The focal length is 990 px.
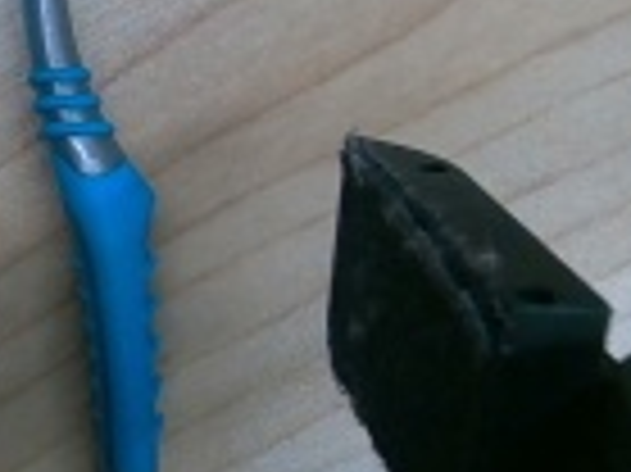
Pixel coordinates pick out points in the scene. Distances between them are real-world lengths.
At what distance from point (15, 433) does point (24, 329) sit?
0.043 feet

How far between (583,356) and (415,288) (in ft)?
0.049

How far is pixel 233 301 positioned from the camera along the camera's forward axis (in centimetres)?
13.0

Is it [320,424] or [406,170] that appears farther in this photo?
[320,424]

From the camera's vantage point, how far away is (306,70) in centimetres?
13.4

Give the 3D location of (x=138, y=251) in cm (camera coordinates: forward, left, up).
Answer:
(11.7, 2.1, -0.2)

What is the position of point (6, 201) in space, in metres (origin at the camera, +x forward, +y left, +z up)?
(0.122, 0.039, 0.004)

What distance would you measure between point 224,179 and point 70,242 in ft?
0.072

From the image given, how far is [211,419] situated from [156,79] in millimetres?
45

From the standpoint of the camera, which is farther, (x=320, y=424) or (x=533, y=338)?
(x=320, y=424)

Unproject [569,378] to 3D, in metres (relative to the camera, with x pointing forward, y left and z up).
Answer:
(0.079, -0.017, -0.010)

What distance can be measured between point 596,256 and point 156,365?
0.199ft

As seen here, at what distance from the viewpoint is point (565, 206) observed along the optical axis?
5.61 inches

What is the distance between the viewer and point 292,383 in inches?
5.17

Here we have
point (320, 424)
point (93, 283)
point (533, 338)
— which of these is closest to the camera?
point (533, 338)

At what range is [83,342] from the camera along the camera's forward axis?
12.4cm

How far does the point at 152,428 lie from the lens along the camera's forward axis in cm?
12.1

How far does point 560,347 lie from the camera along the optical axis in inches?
3.06

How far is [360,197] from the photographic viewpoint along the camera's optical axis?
0.323 ft

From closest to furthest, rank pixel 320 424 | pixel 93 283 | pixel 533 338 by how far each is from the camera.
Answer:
1. pixel 533 338
2. pixel 93 283
3. pixel 320 424

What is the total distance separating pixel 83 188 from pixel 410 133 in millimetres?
48

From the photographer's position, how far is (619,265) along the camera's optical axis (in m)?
0.144

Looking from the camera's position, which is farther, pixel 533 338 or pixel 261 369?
pixel 261 369
